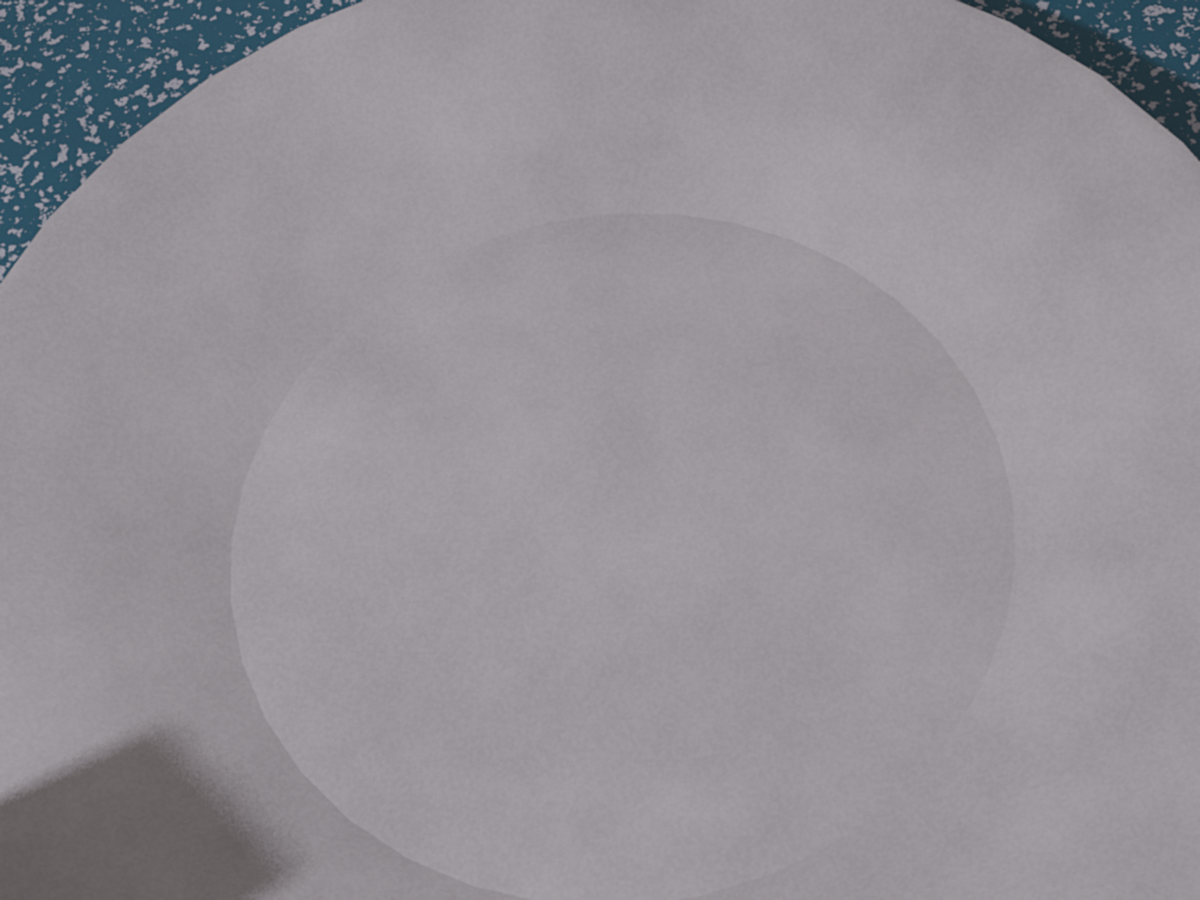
- depth at the spot at (644, 525) (cm): 30.8
- est. distance the spot at (290, 216) to the spot at (207, 238) (cm): 1.5
- the spot at (539, 530) distance to camera (cm): 30.9
- distance from camera to the spot at (290, 216) (cm): 33.9
- the spot at (644, 525) to the spot at (393, 654) dist (cm): 4.5
- distance from camera to the spot at (207, 238) (cm): 33.4
- camera range to the spot at (393, 654) (cm): 30.0
- the spot at (1143, 303) ↔ the spot at (1161, 350) distance (cm): 0.9
